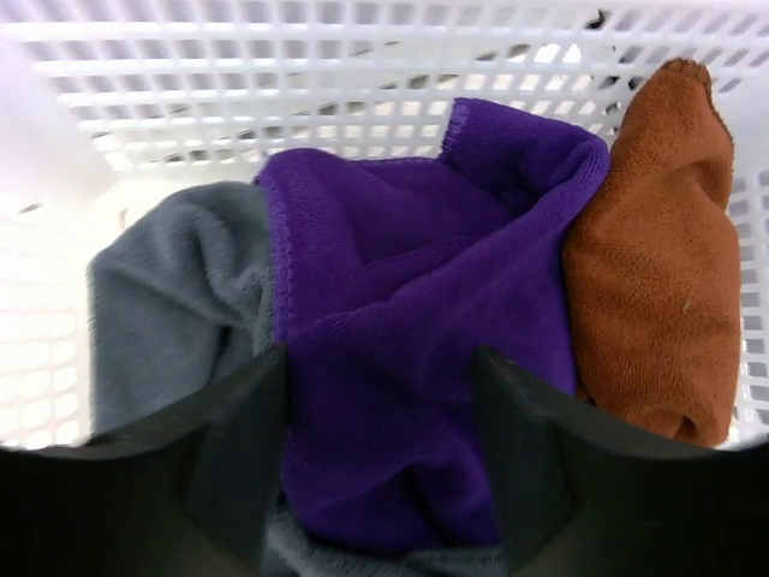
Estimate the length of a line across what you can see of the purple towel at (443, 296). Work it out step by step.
Real span ≈ 13.4 cm
Opposite edges: (432, 159), (464, 546)
Span in the image = sqrt((464 - 432)^2 + (546 - 159)^2) = 388 px
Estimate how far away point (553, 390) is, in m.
0.100
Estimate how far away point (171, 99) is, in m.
0.162
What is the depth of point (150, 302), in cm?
17.3
